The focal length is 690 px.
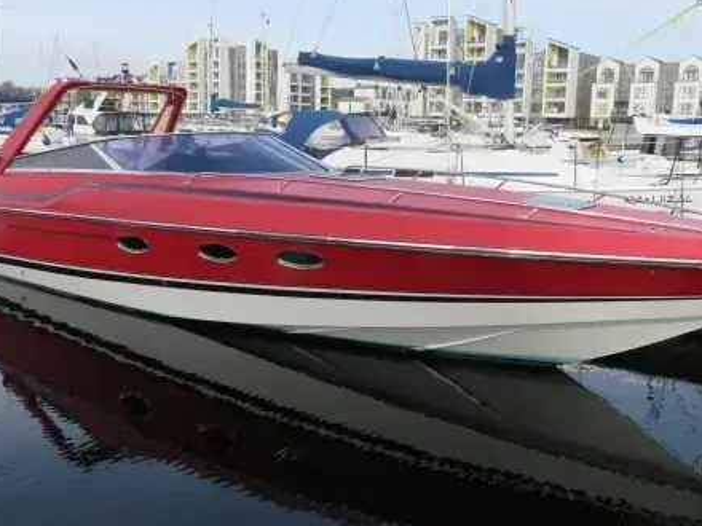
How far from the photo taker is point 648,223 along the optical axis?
5028 mm

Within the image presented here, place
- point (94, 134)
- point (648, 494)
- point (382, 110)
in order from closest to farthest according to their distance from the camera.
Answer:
point (648, 494), point (94, 134), point (382, 110)

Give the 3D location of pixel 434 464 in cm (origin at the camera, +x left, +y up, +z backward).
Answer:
(-53, -128, -441)

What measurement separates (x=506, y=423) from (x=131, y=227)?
374 centimetres

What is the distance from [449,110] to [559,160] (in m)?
2.14

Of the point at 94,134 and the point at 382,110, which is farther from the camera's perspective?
the point at 382,110

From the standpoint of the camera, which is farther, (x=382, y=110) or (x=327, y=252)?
(x=382, y=110)

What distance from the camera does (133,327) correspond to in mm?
6993

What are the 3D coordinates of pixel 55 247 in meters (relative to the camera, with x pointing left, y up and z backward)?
(3.07, 0.16, -7.10)

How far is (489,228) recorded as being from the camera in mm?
5016

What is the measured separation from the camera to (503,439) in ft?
15.6

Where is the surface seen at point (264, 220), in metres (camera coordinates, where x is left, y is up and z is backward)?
(0.72, 0.35, -5.67)

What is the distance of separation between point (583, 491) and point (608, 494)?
0.48 ft

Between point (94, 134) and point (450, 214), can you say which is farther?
point (94, 134)

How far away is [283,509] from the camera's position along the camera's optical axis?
390 cm

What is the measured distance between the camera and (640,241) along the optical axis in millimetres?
4757

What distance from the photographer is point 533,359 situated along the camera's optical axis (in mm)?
5635

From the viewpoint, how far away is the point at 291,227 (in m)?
5.53

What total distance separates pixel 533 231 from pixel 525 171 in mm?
6870

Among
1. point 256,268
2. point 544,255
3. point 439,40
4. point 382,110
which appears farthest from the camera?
point 439,40

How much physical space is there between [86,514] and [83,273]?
3661 millimetres

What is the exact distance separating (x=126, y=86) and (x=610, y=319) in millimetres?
6393

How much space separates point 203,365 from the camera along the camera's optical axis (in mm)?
5992
